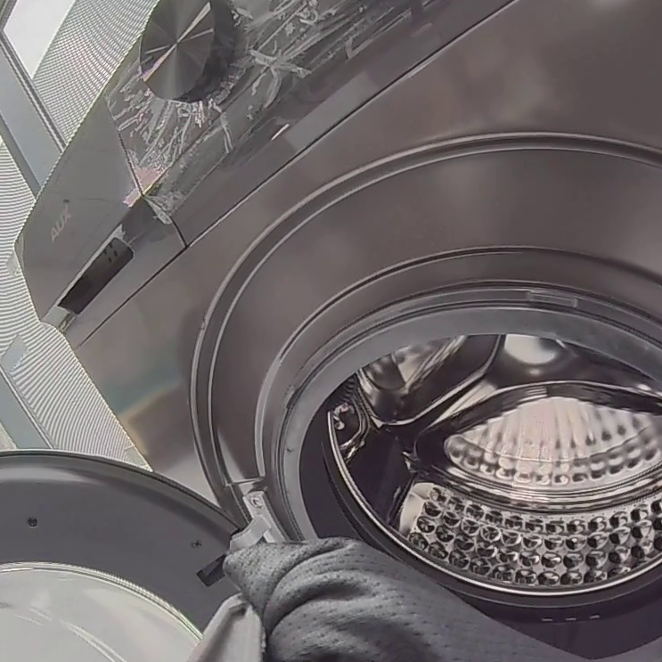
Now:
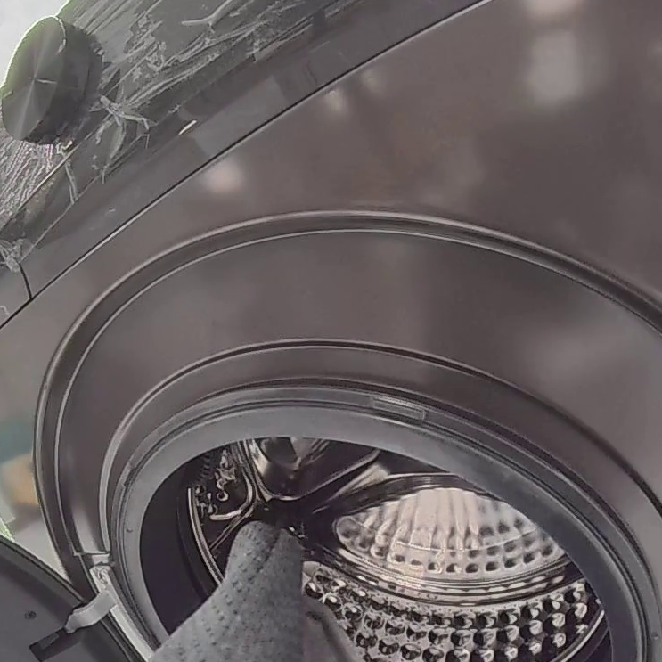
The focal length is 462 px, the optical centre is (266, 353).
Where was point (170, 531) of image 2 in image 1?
[317, 453]
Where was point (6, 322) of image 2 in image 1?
[157, 274]
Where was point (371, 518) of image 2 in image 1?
[477, 437]
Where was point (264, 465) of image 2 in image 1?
[374, 394]
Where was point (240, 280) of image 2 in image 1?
[400, 202]
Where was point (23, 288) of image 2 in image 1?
[176, 238]
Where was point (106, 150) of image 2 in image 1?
[262, 100]
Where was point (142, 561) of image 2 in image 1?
[300, 479]
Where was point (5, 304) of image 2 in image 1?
[155, 257]
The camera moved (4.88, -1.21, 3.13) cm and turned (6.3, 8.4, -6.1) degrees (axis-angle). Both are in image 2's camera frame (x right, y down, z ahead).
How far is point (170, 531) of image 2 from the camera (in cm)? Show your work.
Match in image 1: (317, 453)
Lens distortion: too large to triangulate
Depth by eye ≈ 32.6 cm
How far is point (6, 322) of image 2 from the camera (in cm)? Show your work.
Match in image 1: (157, 274)
Lens distortion: too large to triangulate
Depth by eye ≈ 26.8 cm
